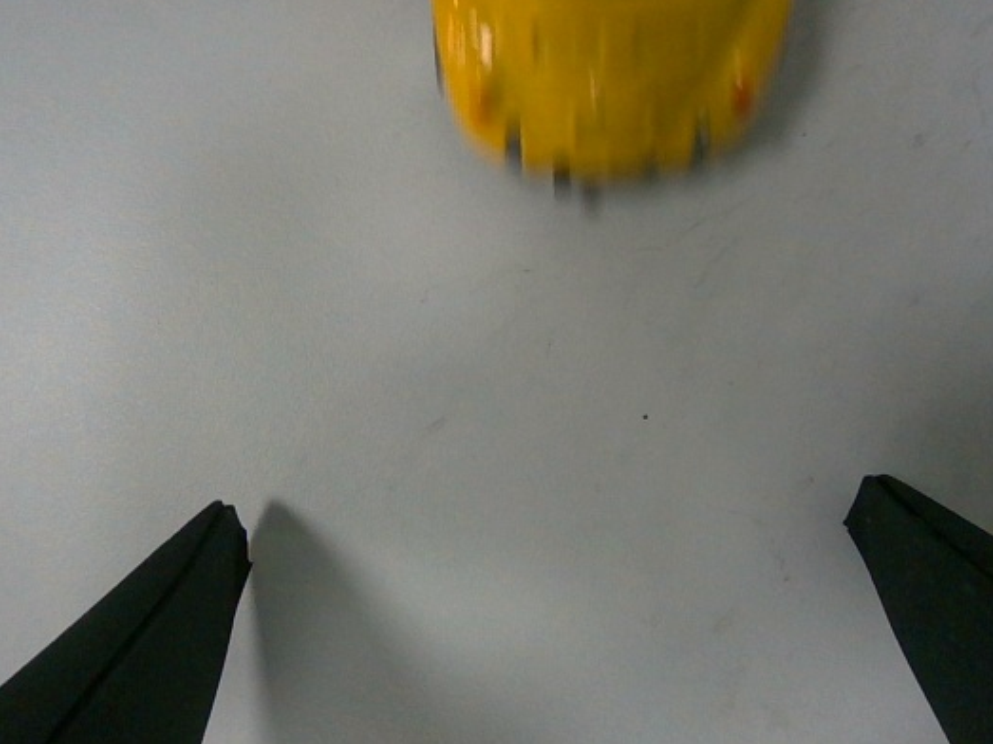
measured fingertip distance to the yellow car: 6.3 cm.
